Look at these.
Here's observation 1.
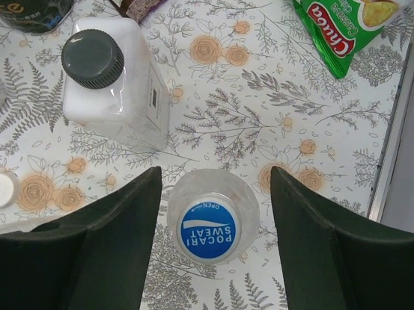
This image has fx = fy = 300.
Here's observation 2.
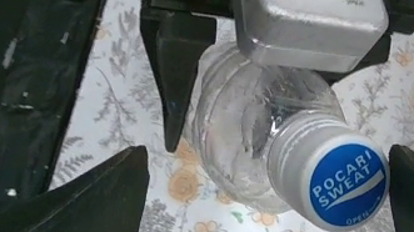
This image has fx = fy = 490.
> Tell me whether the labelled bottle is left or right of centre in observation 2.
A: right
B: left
A
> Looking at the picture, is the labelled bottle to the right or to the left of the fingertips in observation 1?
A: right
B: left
B
